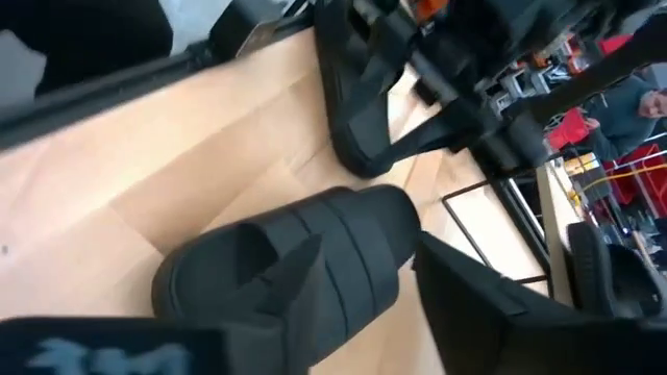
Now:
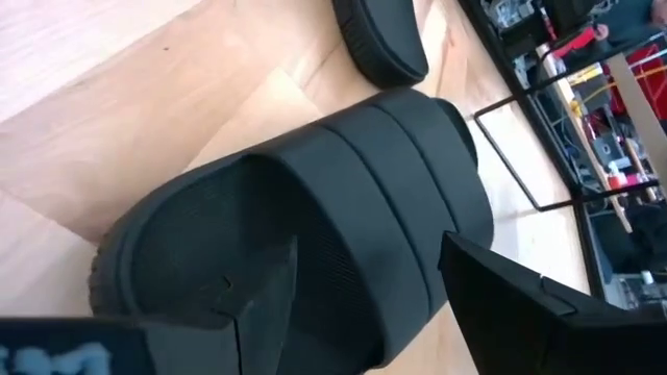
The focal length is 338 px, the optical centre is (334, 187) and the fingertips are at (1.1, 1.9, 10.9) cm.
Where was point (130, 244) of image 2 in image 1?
[176, 268]
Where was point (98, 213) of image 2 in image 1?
[166, 238]
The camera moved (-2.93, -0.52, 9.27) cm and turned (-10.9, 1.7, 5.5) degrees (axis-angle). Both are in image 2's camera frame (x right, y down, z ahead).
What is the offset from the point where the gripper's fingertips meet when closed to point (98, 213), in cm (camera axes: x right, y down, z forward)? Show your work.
Match in image 1: (166, 238)
Lens distortion: small
Corrected for the turn = (166, 238) rotated by (10.9, -1.7, -5.5) degrees = (159, 190)
Disparity in x = 159 − 98 = 61 px
Pixels from centre = 159 − 334 = -175 px
Depth = (focal length × move right − pixels from centre × move ahead) / disparity = (338 × (-2.93) − (-175) × 9.27) / 61 = (-990.34 − (-1622.25)) / 61 = 631.91 / 61 = 10.4 cm
Right of the camera = (x − centre x) × depth / focal length = (98 − 334) × 10.4 / 338 = -7.3 cm
Down from the camera = (y − centre y) × depth / focal length = (213 − 187) × 10.4 / 338 = 0.8 cm
From the fingertips = (right, down, depth) − fingertips = (-7.3, 0.8, 10.4) − (1.1, 1.9, 10.9) = (-8.4, -1.1, -0.5) cm
Would the fingertips close on that exact spot? no
